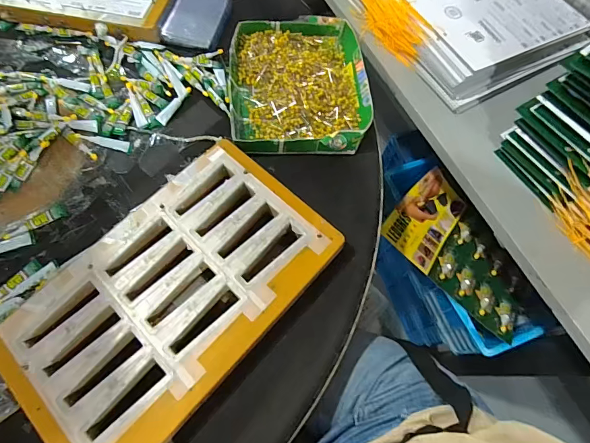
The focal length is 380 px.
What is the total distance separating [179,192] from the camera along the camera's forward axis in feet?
1.667

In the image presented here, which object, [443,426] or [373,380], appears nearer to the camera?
[443,426]

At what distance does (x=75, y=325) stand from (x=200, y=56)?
463 mm

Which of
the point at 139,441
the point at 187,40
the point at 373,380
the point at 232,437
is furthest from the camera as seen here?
the point at 187,40

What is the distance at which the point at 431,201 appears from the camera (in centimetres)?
79.2

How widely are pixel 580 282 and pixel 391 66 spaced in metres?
0.413

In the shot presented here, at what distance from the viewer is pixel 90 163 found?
55.7 centimetres

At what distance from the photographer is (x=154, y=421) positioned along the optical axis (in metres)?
0.409

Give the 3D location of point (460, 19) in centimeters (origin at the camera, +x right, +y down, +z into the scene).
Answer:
(26.2, -32.4, 60.7)

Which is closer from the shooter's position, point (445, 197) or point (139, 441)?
point (139, 441)

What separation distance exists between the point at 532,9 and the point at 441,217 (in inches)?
15.39

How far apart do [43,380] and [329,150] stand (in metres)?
0.456

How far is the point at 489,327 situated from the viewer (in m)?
0.682

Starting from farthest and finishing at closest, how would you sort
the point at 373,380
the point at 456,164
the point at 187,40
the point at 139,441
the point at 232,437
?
the point at 187,40 > the point at 456,164 > the point at 373,380 > the point at 232,437 > the point at 139,441

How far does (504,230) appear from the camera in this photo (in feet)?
1.805

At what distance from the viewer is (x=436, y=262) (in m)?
0.724

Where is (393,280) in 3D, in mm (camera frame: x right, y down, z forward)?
(302, 179, 1237)

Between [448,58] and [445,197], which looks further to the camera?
[445,197]

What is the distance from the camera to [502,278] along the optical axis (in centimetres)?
77.8

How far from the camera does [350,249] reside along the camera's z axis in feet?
1.713

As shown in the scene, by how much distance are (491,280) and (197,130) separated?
61.9cm

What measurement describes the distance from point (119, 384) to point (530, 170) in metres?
0.590

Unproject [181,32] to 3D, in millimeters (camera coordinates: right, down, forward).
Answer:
(-207, -344, 653)
